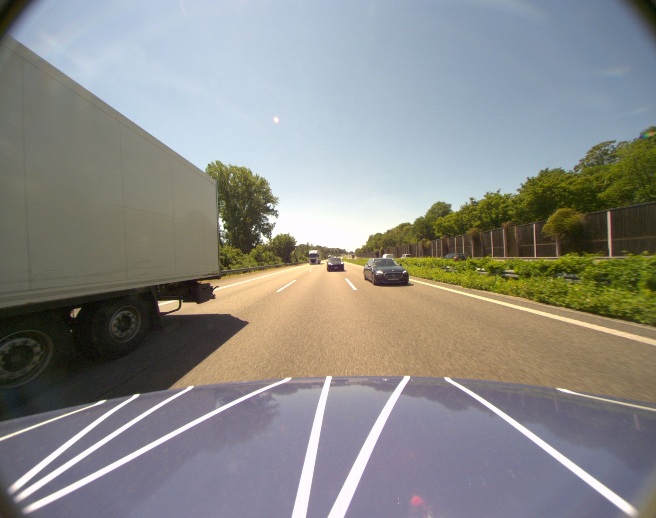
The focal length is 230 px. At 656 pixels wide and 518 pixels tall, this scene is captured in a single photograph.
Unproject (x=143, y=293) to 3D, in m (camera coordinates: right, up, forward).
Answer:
(-3.31, -0.57, 4.11)

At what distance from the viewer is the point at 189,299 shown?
617 cm

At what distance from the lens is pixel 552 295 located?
6886mm

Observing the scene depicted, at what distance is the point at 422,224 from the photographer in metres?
69.1

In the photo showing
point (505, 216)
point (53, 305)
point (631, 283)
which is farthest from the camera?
point (505, 216)

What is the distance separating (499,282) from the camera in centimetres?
1011

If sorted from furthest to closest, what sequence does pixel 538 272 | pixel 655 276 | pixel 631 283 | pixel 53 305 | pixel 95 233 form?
pixel 538 272, pixel 631 283, pixel 655 276, pixel 95 233, pixel 53 305

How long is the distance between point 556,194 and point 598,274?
108 feet

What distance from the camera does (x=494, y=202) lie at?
39.2 meters

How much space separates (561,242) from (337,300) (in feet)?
109

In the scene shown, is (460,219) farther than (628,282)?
Yes

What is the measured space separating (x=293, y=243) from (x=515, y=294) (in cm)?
6251

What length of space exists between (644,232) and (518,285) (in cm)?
2394

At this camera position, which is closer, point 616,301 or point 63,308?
point 63,308

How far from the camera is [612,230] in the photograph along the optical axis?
22598 mm

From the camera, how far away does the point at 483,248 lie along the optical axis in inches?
1700

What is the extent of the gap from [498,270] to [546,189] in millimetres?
30324

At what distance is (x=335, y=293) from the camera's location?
1091cm

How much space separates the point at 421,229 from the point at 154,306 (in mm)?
73221

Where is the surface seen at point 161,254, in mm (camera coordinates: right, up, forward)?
(-3362, 151, 4605)

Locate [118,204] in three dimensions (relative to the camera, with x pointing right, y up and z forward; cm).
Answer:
(-339, 92, 370)

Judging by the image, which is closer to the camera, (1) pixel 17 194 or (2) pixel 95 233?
(1) pixel 17 194

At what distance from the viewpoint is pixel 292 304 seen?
8432 millimetres
